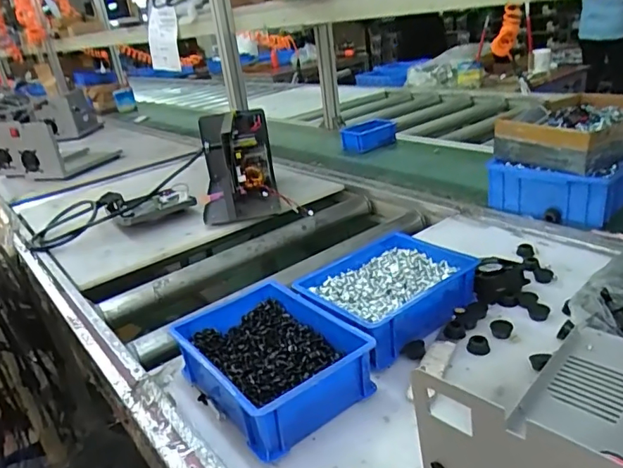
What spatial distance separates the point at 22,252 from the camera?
101.0 cm

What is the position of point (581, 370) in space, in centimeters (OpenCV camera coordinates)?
(25.1, 12.7, 47.1)

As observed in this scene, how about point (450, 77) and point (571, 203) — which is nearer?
point (571, 203)

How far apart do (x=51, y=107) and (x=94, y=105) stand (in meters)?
0.637

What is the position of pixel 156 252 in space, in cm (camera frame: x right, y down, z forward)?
(-28.1, 3.4, 91.8)

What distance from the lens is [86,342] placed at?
2.249ft

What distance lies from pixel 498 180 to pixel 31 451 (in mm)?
1224

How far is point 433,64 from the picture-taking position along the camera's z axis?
2.562 meters

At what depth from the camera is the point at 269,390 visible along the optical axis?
1.649 feet

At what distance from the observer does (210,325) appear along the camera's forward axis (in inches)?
23.58

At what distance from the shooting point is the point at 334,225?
1.084 m

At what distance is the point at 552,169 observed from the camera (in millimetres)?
827

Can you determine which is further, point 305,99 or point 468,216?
point 305,99

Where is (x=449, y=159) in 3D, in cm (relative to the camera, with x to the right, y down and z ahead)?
(35.5, -19.1, 130.2)

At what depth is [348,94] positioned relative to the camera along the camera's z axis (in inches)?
95.65

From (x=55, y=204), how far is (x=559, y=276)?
1119mm

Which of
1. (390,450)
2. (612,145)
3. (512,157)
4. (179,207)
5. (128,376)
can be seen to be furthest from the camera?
(179,207)

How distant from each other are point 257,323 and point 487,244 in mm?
413

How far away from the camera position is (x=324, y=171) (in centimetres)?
132.6

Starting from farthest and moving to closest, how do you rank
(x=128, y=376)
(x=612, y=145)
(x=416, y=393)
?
(x=612, y=145)
(x=128, y=376)
(x=416, y=393)

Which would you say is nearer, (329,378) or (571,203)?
(329,378)

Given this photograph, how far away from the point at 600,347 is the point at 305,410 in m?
0.291

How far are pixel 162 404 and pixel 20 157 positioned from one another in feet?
3.912
